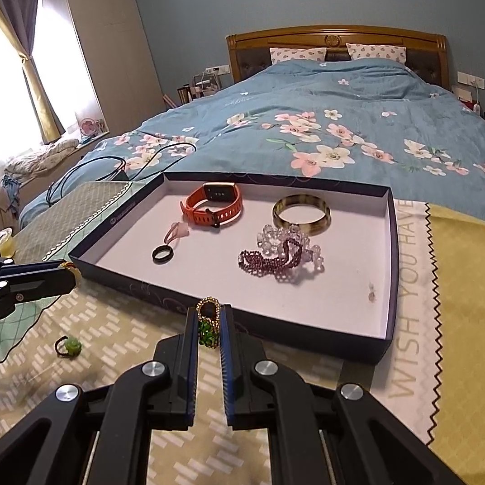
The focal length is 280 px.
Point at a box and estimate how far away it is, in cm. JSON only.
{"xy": [329, 313], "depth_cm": 18.7}
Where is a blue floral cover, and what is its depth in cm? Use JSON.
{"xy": [367, 121], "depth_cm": 73.1}
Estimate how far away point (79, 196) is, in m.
0.483
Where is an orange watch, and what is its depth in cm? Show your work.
Position in the image: (213, 190)
Opposite edges: (186, 220), (238, 188)
Span in pixels = sqrt((238 - 186)^2 + (220 - 188)^2) = 61 px
Actual span ≈ 7.1 cm
Distance from the camera = focal length * actual span / span in pixels = 280 * 7.1 / 61 = 32.6 cm
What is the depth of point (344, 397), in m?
0.063
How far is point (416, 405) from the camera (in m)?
0.113
